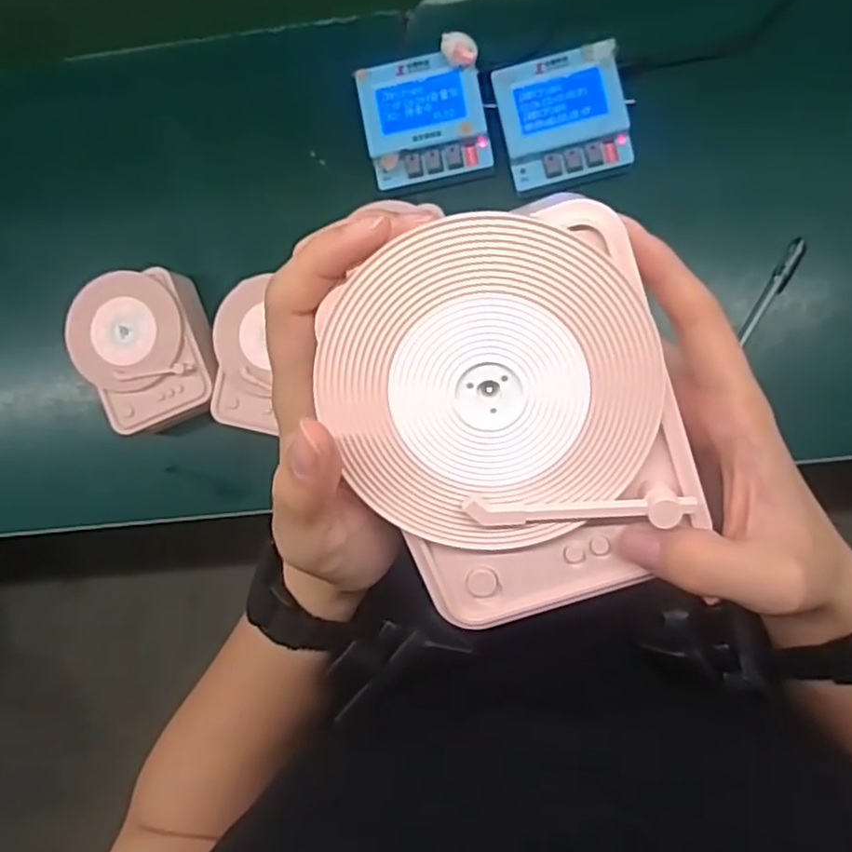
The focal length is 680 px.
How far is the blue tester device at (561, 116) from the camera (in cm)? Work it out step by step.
Opposite edges: (551, 55), (579, 179)
Actual size ≈ 10.6 cm
Size in pixels = √((579 − 551)² + (179 − 55)²) = 127 px
Distance = focal length × actual size ÷ size in pixels = 680 × 10.6 ÷ 127 = 56.8 cm
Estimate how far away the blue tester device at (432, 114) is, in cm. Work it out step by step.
Opposite edges: (411, 58), (438, 180)
Actual size ≈ 10.6 cm
Size in pixels = √((438 − 411)² + (180 − 58)²) = 125 px
Distance = focal length × actual size ÷ size in pixels = 680 × 10.6 ÷ 125 = 57.7 cm
